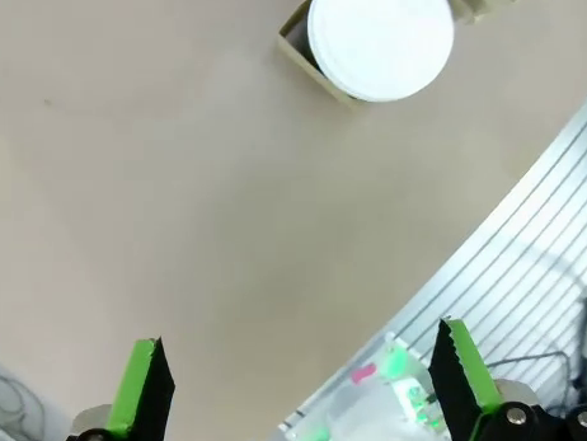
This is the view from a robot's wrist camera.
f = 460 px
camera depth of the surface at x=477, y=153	17.9 in
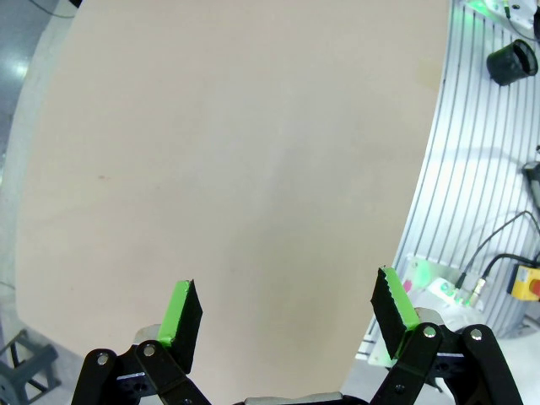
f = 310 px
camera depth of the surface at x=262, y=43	15.1 in
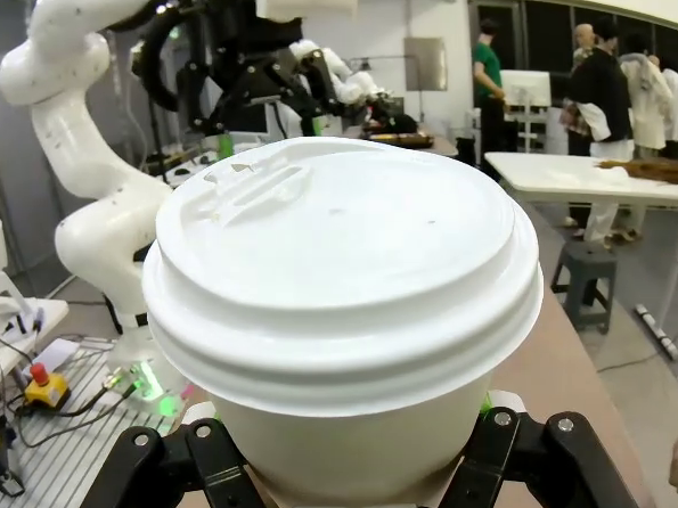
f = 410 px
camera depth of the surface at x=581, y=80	90.0 in
